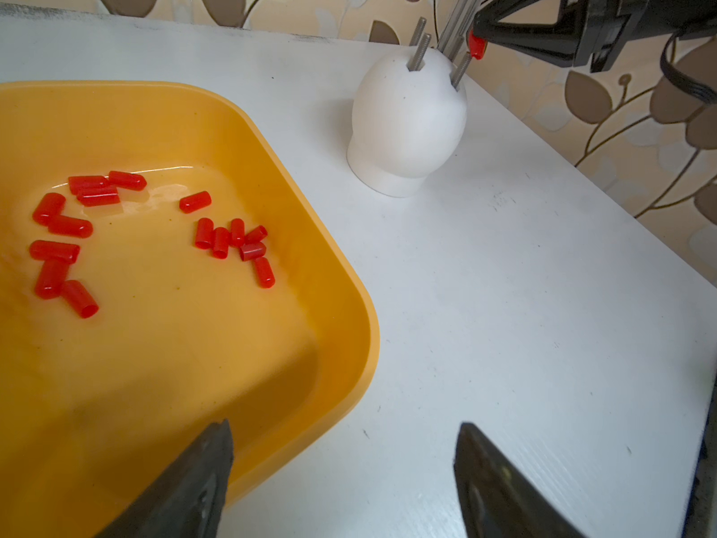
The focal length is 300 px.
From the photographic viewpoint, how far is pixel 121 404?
0.155 m

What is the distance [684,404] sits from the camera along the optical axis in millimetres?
321

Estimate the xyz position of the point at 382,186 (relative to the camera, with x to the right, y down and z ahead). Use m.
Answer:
(0.025, -0.085, 0.332)

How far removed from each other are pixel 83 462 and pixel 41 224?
14.5 cm

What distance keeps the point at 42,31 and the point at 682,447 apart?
725mm

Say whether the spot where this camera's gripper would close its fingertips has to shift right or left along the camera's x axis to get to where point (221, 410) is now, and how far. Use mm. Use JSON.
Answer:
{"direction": "left", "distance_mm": 75}

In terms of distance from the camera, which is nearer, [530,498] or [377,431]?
[530,498]

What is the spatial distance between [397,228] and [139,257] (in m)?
0.226

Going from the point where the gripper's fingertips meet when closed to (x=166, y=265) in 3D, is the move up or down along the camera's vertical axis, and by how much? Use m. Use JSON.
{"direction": "up", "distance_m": 0.052}

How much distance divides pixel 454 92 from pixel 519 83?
0.524 metres

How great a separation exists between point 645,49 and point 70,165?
2.664 feet

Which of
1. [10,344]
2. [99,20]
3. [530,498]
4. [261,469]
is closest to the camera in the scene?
[530,498]

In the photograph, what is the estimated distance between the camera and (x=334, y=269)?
0.185 m

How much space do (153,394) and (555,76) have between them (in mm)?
818

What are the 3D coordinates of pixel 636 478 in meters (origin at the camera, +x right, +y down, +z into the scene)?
(0.219, 0.155, 0.250)

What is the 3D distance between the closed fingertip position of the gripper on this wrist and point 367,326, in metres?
0.072

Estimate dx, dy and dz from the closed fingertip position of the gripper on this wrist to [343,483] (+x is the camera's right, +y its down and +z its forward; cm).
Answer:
(-0.4, 6.6, 7.9)

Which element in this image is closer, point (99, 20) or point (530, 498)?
point (530, 498)

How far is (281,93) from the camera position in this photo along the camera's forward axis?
0.381 metres

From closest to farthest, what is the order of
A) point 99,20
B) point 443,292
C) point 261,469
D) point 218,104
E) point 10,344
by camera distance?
point 261,469, point 10,344, point 218,104, point 443,292, point 99,20

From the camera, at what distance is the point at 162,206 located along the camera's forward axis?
0.227 m

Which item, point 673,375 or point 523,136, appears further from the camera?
point 523,136

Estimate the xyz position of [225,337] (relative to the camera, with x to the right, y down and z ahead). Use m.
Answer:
(-0.087, 0.042, 0.192)

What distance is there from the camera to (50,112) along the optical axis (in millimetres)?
178

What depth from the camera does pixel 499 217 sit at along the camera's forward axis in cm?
39.5

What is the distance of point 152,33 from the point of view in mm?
357

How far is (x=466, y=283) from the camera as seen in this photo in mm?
305
